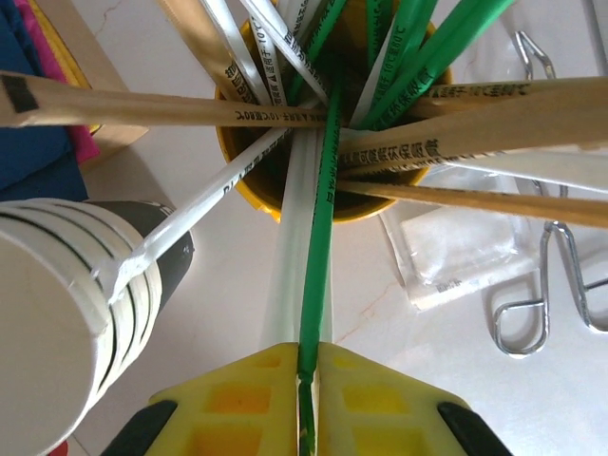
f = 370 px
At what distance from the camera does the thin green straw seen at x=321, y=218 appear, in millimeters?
111
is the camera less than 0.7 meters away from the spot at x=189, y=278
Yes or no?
Yes.
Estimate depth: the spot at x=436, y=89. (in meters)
0.144
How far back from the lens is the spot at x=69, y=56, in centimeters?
20.2
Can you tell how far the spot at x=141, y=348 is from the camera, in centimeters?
15.9
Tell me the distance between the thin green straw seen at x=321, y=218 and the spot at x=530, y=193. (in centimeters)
21.7
